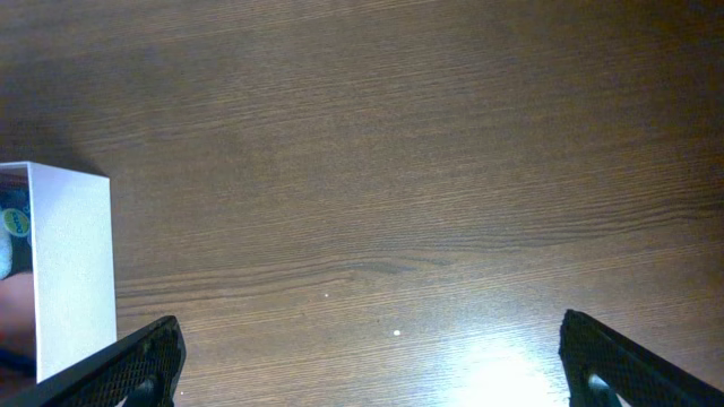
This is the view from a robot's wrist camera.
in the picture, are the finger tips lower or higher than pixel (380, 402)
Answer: higher
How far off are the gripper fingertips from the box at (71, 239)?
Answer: 32.4 centimetres
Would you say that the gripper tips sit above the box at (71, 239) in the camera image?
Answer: no
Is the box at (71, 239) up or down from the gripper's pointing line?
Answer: down
